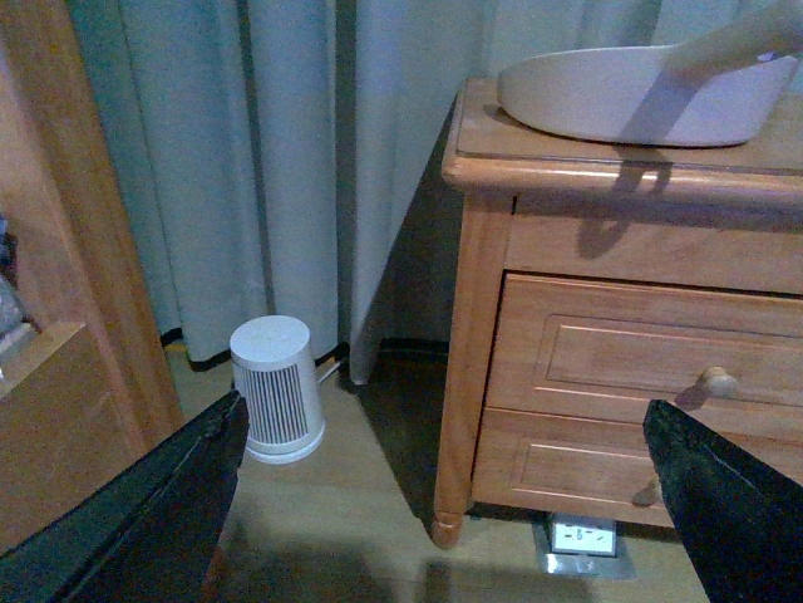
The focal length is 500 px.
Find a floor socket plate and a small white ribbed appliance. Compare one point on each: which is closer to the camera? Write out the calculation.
Floor socket plate: pixel (584, 540), depth ≈ 61.9 cm
Small white ribbed appliance: pixel (276, 386), depth ≈ 70.0 cm
Depths: 61.9 < 70.0
Closer to the camera: floor socket plate
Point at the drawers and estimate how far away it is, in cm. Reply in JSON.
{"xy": [627, 366], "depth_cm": 41.9}
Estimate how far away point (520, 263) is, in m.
0.39
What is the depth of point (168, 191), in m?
0.68
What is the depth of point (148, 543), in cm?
6.7
